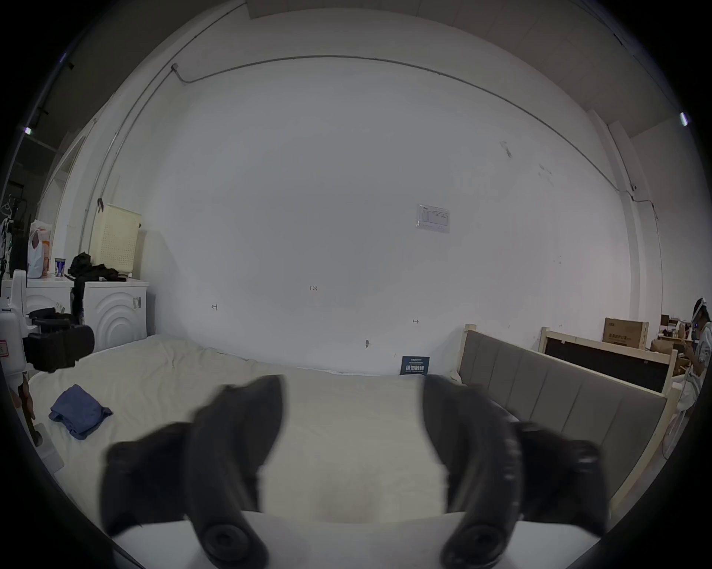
Distance of the spot at pixel (495, 162) from the lens (m)?
=> The spot at pixel (495, 162) sits about 1.25 meters away.
Distance of the spot at pixel (478, 214) from the lens (m)?
=> The spot at pixel (478, 214) sits about 1.24 meters away.
Distance of the spot at pixel (445, 194) from the lens (m)?
=> The spot at pixel (445, 194) sits about 1.23 meters away.
Distance of the spot at pixel (287, 359) from the lens (m)?
=> The spot at pixel (287, 359) sits about 1.16 meters away.
Distance of the spot at pixel (344, 357) from the lens (m)?
=> The spot at pixel (344, 357) sits about 1.18 meters away.
Distance of the spot at pixel (409, 155) from the lens (m)?
=> The spot at pixel (409, 155) sits about 1.22 meters away.
Work out how far the spot at pixel (287, 359) is from the spot at pixel (478, 214). Answer in m.
=> Estimated: 1.56 meters.
